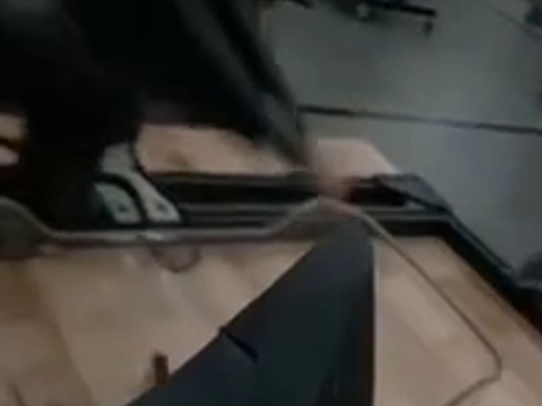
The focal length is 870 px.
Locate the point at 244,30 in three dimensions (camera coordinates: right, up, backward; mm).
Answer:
(-9, 65, -323)

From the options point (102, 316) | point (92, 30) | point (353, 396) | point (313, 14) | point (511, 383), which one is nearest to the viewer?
point (353, 396)

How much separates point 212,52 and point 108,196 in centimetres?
33.7

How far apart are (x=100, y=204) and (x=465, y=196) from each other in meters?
2.716

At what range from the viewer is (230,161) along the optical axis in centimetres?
78.8

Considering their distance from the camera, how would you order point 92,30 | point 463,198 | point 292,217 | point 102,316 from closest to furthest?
point 92,30 < point 102,316 < point 292,217 < point 463,198

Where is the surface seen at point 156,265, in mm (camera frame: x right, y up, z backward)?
(-78, -42, -627)

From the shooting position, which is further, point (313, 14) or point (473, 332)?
point (313, 14)

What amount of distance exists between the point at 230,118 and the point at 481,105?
12.799 ft

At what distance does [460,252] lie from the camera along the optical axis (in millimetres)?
793

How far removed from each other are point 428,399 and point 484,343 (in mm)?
106

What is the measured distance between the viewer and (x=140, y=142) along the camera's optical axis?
0.765 m

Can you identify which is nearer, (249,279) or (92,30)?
(92,30)

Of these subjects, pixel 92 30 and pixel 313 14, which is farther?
pixel 313 14

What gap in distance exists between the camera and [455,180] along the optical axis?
10.843 feet

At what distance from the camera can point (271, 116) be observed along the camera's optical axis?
0.316 metres

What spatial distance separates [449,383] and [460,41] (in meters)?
4.391

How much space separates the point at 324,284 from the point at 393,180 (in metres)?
0.776

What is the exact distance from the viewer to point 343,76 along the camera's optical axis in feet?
12.647

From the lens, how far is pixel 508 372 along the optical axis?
650 mm

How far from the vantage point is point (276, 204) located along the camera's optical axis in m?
0.740

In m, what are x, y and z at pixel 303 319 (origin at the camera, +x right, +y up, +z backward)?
(0.003, -0.010, -0.078)

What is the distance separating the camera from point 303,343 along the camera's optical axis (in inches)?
2.90
